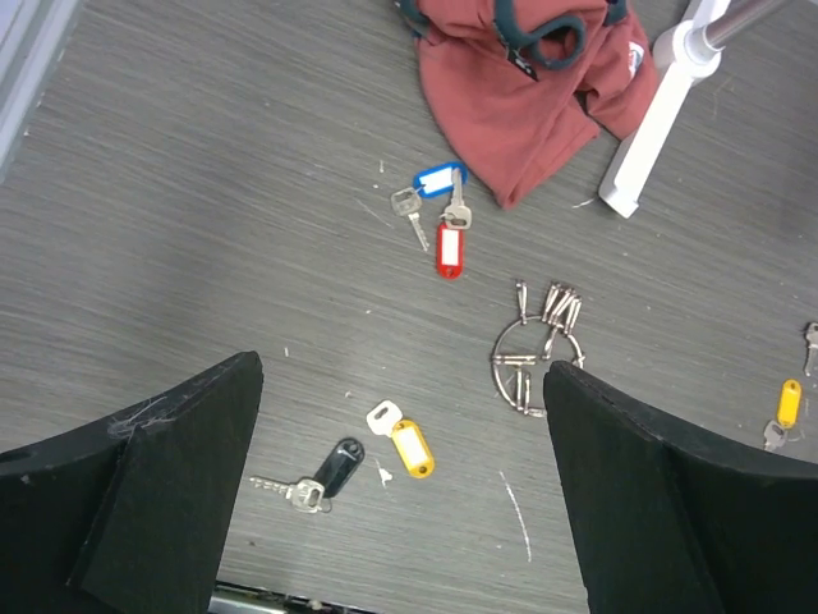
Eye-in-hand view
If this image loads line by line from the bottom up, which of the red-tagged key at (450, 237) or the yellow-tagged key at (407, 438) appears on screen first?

The yellow-tagged key

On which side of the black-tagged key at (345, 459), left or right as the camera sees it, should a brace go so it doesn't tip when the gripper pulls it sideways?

Right

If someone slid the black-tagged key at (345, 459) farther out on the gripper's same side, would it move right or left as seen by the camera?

Left

